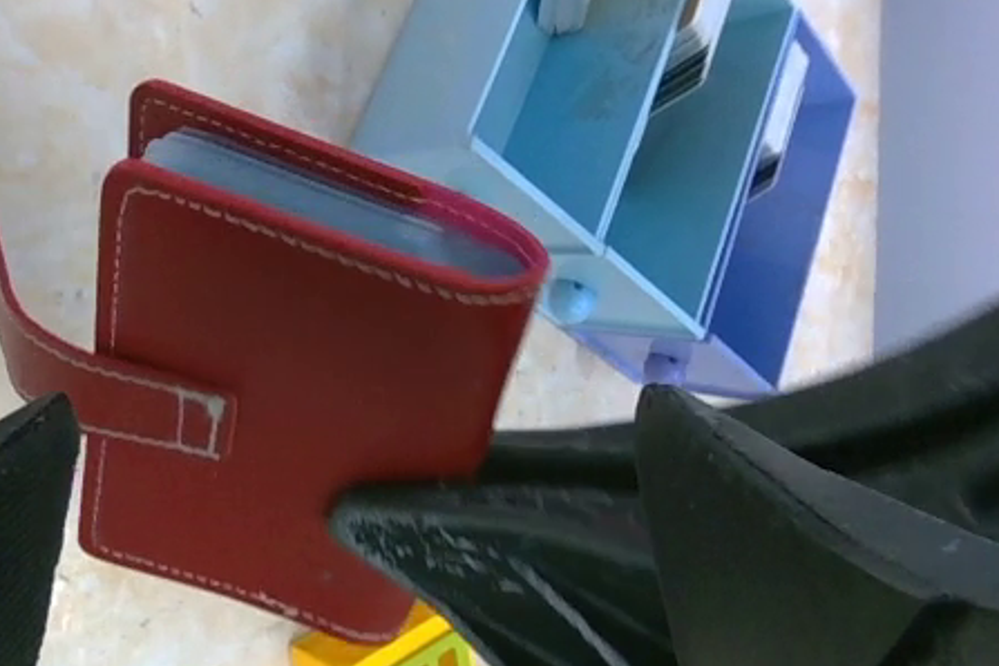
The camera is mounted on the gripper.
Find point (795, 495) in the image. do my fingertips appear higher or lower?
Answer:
higher
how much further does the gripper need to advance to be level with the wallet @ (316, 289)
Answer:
0.7 inches
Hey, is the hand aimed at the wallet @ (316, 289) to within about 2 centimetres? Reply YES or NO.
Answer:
YES
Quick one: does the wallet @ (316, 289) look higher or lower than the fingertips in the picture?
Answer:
higher
